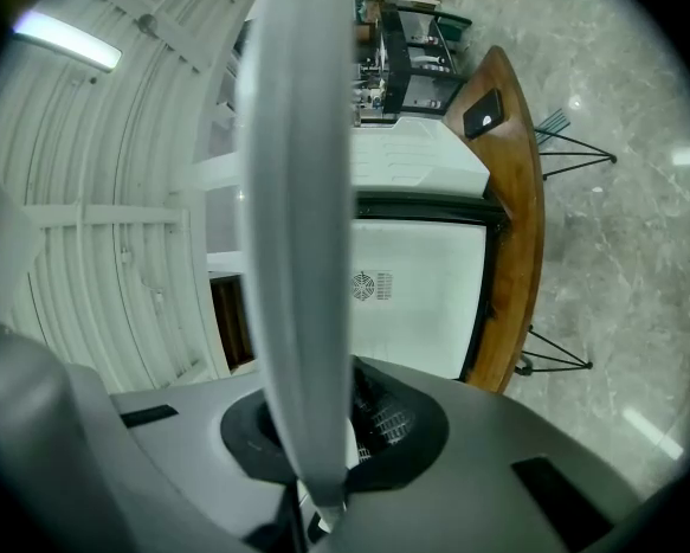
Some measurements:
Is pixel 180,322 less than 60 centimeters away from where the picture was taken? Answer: No.
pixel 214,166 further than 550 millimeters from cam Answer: Yes.
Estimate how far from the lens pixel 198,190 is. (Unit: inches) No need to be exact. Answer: 50 inches.
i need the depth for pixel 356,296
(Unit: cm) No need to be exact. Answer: 56 centimeters.
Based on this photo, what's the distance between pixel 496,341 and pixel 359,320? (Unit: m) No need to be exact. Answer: 0.38 meters.
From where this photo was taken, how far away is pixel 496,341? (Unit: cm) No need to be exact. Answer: 31 centimeters.
